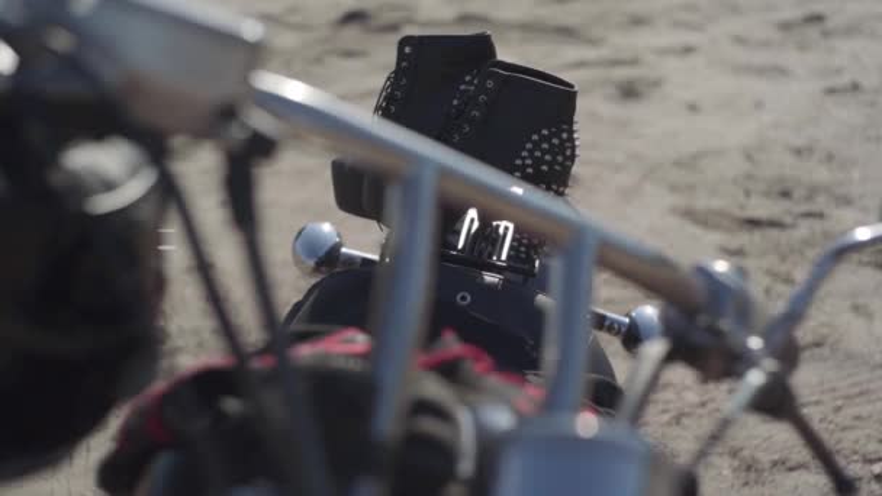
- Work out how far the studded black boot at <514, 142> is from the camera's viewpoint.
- Approximately 1925 mm.
